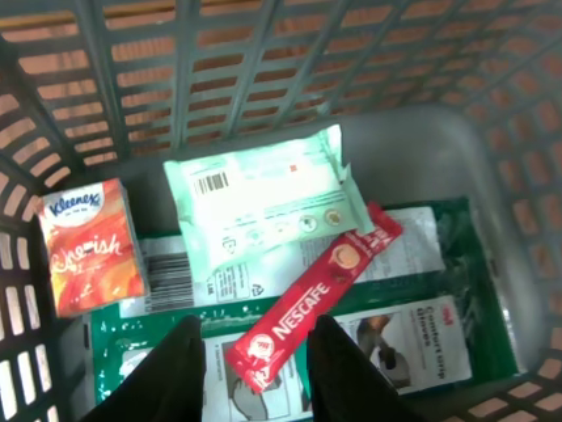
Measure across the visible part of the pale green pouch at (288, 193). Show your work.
Physical size ≈ 12.9 cm
Edges: (179, 222), (352, 177)
Size in the image = sqrt((352 - 179)^2 + (222 - 177)^2) = 179 px
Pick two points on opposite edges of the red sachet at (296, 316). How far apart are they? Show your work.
Physical size ≈ 15.6 cm
Edges: (239, 376), (391, 218)
Size in the image = sqrt((391 - 239)^2 + (376 - 218)^2) = 219 px
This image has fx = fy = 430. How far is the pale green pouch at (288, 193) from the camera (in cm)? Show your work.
Distance = focal length * physical size / size in the image = 430 * 12.9 / 179 = 31.0 cm
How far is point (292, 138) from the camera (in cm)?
31.5
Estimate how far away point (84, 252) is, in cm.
24.9
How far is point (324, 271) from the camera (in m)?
0.297
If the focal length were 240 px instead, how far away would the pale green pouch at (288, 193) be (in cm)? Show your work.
Distance = focal length * physical size / size in the image = 240 * 12.9 / 179 = 17.3 cm
